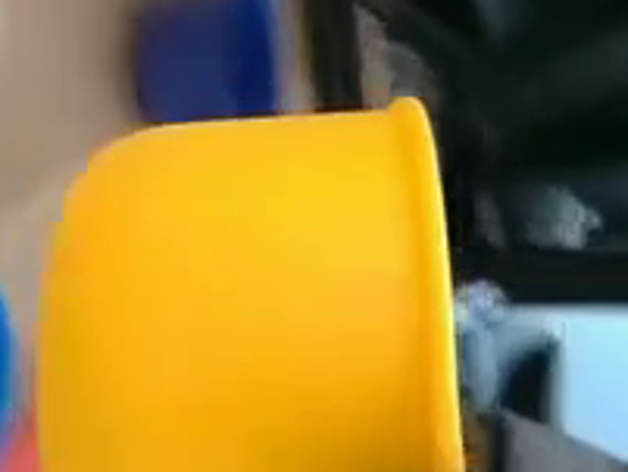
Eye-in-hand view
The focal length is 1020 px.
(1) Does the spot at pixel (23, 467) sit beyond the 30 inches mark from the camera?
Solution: no
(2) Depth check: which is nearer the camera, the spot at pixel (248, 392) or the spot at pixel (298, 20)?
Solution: the spot at pixel (248, 392)
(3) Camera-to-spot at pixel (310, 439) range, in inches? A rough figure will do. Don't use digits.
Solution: four inches
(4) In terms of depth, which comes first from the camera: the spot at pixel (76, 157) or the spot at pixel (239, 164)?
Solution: the spot at pixel (239, 164)
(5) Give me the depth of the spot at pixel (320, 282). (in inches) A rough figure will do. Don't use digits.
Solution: four inches
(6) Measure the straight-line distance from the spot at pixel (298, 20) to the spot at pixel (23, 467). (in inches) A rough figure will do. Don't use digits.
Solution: fifteen inches
